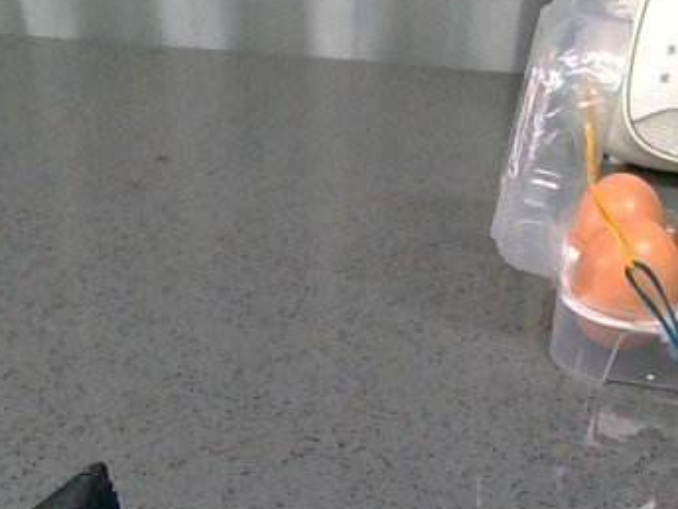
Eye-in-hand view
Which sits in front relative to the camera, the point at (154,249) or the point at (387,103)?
The point at (154,249)
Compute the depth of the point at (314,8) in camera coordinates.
About 75.7 cm
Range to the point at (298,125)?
About 59.8 cm
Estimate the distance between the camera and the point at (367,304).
About 36.7 cm
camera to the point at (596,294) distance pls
About 30.8 cm
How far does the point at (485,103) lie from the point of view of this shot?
About 67.0 cm
